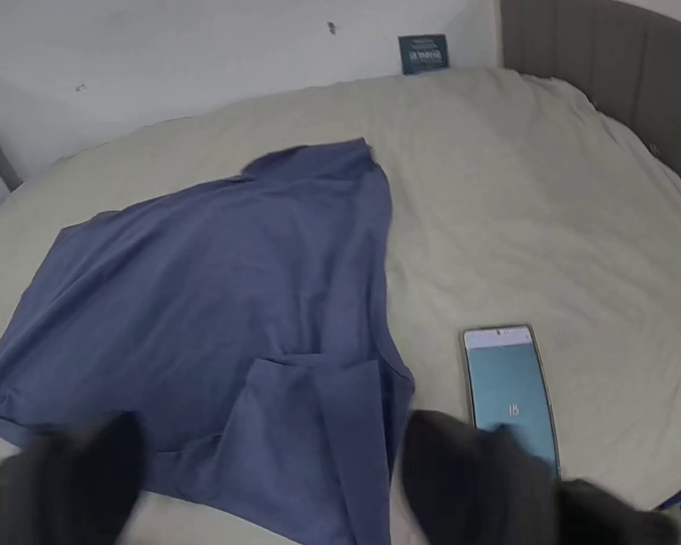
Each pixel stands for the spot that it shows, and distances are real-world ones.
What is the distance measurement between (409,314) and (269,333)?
0.469 ft

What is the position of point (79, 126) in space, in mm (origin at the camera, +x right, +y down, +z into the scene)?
(-1043, -625, 985)

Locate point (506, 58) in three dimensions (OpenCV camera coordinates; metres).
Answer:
(0.595, -0.695, 0.892)

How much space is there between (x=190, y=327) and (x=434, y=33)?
3.943 ft

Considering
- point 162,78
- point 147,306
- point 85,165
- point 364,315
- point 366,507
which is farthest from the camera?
point 162,78

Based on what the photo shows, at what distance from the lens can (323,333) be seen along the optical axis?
30.9cm

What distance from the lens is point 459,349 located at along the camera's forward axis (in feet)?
0.982

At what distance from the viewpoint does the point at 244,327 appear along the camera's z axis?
338mm

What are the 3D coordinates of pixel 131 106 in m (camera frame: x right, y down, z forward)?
(-0.766, -0.653, 0.987)

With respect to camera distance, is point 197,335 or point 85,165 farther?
point 85,165

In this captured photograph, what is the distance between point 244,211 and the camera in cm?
47.2

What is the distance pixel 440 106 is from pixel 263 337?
0.643 metres

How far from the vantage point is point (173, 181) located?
596 millimetres

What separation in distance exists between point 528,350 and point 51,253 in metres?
0.780

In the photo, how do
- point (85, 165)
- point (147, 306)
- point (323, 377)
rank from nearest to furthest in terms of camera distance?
point (323, 377), point (147, 306), point (85, 165)

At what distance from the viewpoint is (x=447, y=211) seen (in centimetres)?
42.9

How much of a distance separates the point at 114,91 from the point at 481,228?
1306 mm

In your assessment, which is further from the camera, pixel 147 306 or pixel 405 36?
pixel 405 36

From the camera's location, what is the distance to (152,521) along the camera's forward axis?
7.99 inches

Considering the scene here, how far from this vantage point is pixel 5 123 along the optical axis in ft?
2.798

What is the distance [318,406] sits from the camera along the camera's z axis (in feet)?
0.829

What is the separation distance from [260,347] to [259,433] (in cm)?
9.7

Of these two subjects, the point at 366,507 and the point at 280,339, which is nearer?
the point at 366,507
